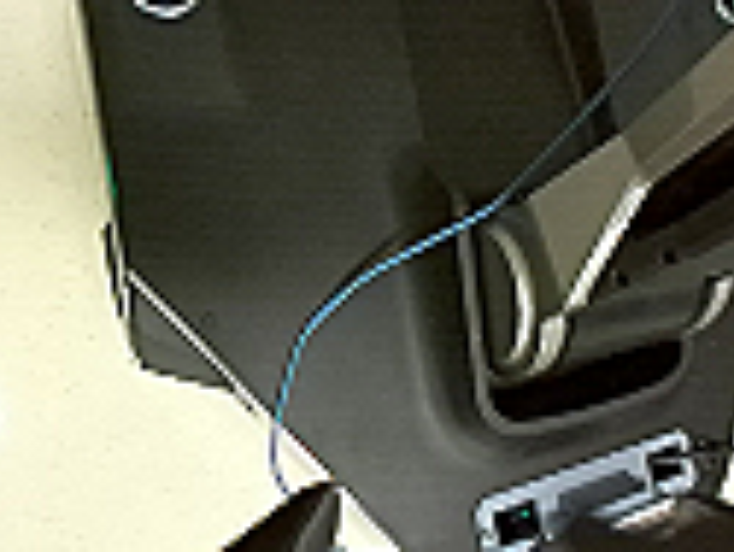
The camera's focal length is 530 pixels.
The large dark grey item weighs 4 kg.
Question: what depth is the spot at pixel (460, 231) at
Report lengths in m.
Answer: 0.37 m

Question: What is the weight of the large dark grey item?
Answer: It weighs 4 kg.

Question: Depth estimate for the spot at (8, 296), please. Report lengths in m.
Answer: 0.62 m

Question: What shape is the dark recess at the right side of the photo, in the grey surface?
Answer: It looks like a slanted rectangle with rounded corners.

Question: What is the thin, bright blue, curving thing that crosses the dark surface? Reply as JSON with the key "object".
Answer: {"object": "a thin cable or cord"}

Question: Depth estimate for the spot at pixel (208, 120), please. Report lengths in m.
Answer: 0.38 m

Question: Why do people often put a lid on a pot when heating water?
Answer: A lid keeps heat in, so the water boils sooner.

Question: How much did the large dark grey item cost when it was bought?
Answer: The photo doesn't show what it cost, so I can't tell.

